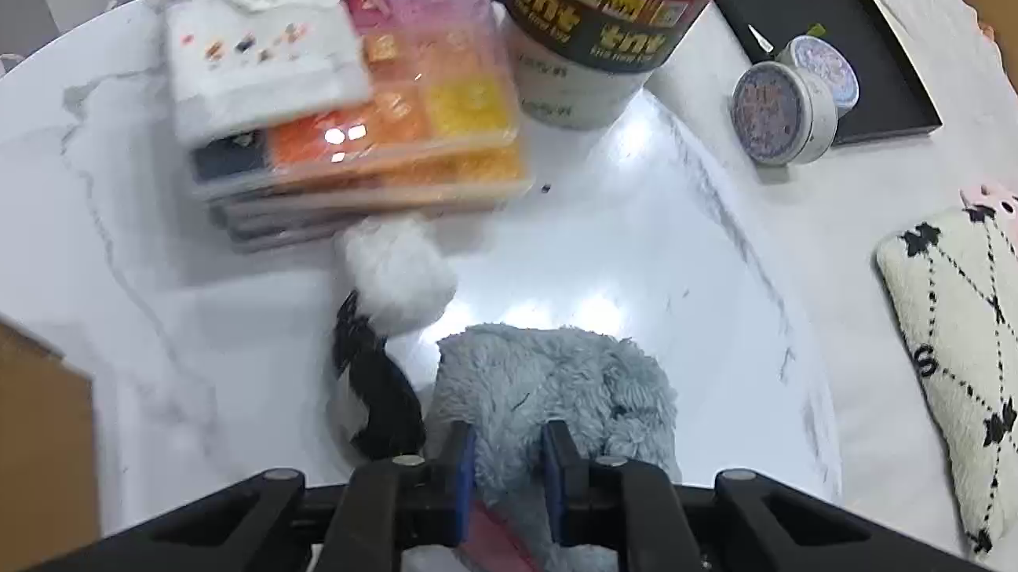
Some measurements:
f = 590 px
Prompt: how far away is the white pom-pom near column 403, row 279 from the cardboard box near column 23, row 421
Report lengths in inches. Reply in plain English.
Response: It's about 5.8 inches.

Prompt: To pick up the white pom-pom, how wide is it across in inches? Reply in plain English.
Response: Probably around 1.5 inches.

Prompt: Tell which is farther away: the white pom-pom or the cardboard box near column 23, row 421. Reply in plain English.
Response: The farther one is the white pom-pom.

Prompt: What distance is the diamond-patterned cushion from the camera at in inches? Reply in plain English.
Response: That's 26.5 inches.

